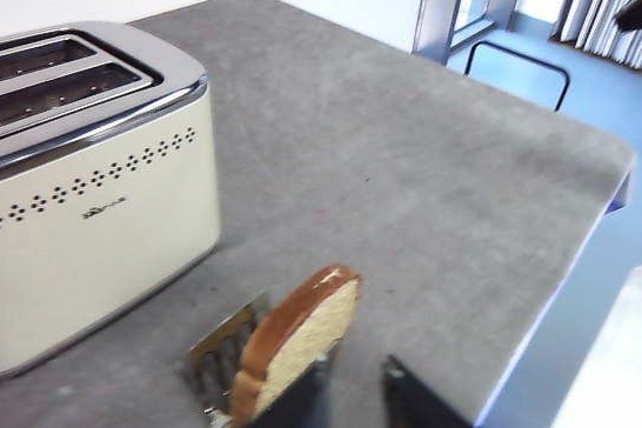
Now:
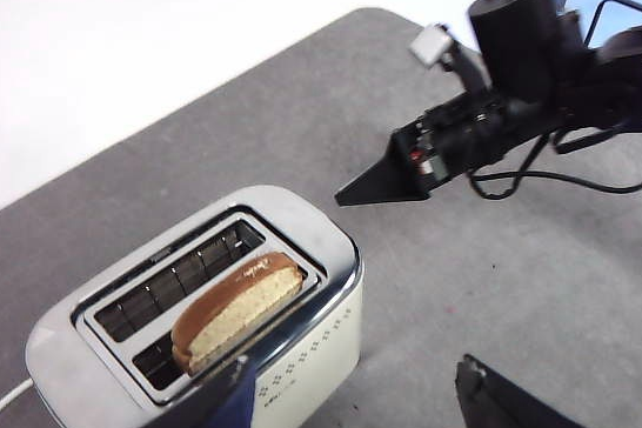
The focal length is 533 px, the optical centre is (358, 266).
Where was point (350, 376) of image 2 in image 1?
[208, 259]
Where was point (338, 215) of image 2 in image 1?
hidden
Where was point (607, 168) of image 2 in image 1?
[474, 115]
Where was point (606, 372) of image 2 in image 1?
[477, 259]
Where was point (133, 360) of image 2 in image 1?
out of view
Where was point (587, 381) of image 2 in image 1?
[459, 267]
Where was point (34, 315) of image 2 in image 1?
out of view
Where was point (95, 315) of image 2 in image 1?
out of view
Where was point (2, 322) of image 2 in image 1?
out of view
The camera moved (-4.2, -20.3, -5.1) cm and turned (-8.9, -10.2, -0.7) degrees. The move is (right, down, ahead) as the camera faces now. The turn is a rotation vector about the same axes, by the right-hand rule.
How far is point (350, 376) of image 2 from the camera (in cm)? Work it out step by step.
Same point in image 1: (208, 259)
Lens distortion: small
With the camera's turn undone = (208, 259) rotated by (8.9, 10.2, 0.7) degrees = (306, 176)
Parallax in y = 176 - 376 = -200 px
Pixels from centre = 176 - 266 = -90 px
Depth = (focal length · move down - pixels from centre · move ahead) / parallax = (533 · (-20.3) - (-90) · (-5.1)) / (-200) = (-10819.9 - 459) / (-200) = -11278.9 / (-200) = 56.4 cm
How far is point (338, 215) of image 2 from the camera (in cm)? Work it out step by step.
Same point in image 1: hidden, so can't triangulate
Estimated depth ≈ 71.4 cm
